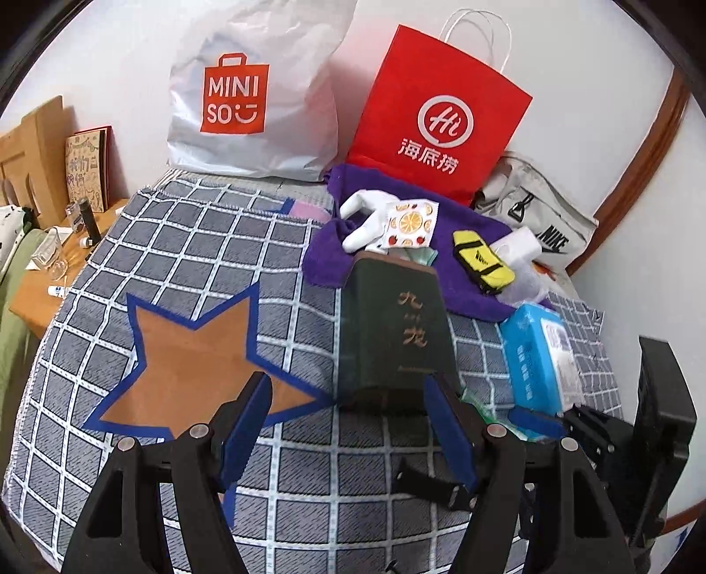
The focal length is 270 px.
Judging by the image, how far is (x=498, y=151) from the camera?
0.332 m

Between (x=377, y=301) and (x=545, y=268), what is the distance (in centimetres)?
53.6

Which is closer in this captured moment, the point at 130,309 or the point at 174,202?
the point at 130,309

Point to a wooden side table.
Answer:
(40, 282)

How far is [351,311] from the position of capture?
211 mm

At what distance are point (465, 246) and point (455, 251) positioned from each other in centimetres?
1.7

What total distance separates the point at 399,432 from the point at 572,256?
57.8 centimetres

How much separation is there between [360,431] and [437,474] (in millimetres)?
81

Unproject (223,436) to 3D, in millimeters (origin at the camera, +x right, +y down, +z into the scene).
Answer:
(-39, 40, 71)

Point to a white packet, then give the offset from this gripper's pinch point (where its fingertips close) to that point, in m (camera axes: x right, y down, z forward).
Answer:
(518, 247), offset (0.270, -0.129, 0.233)

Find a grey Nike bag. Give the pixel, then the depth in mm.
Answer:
(543, 216), 400 mm

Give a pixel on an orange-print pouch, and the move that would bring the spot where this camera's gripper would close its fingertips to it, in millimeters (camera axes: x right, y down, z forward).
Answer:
(409, 223), offset (66, -125, 147)

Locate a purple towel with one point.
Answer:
(467,290)

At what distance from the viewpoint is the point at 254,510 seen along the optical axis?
0.448ft

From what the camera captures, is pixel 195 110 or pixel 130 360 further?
pixel 195 110

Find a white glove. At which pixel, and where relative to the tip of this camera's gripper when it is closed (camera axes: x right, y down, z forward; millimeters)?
(376, 218), offset (31, -136, 167)

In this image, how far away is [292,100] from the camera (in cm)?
22.8

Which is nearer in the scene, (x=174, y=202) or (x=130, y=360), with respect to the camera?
(x=130, y=360)

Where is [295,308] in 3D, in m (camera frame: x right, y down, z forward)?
(-0.046, 0.002, 0.233)

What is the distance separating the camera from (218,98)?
8.43 inches

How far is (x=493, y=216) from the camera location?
43.7 centimetres

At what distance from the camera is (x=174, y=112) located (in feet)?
0.752

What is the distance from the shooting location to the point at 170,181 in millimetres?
271
